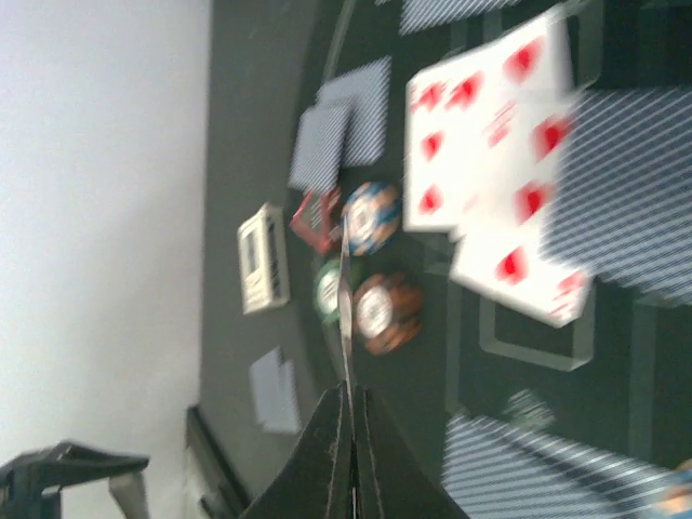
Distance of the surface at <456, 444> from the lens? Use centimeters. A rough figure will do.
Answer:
21 cm
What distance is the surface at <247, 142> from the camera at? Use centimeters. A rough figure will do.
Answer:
48 cm
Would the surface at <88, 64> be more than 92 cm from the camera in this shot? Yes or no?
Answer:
no
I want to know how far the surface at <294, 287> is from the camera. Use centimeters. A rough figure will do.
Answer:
37 cm
